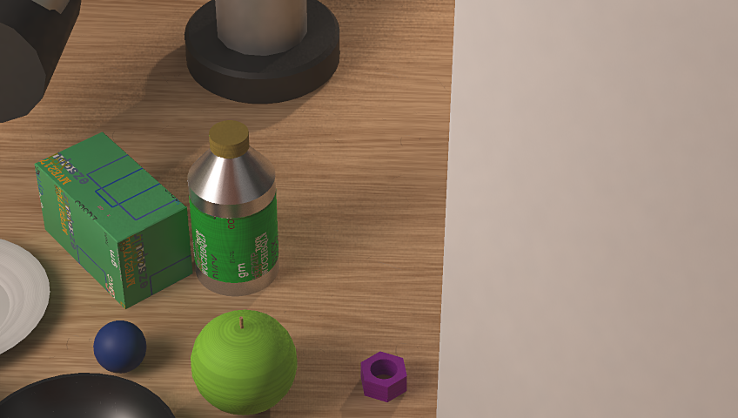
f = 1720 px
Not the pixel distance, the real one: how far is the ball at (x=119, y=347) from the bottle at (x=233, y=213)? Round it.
roughly 13 centimeters
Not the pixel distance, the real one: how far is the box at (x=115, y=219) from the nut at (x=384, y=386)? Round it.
roughly 25 centimeters
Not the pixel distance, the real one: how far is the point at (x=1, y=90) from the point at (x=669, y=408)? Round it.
roughly 75 centimeters
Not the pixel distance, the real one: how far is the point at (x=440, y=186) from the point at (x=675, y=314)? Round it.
roughly 72 centimeters
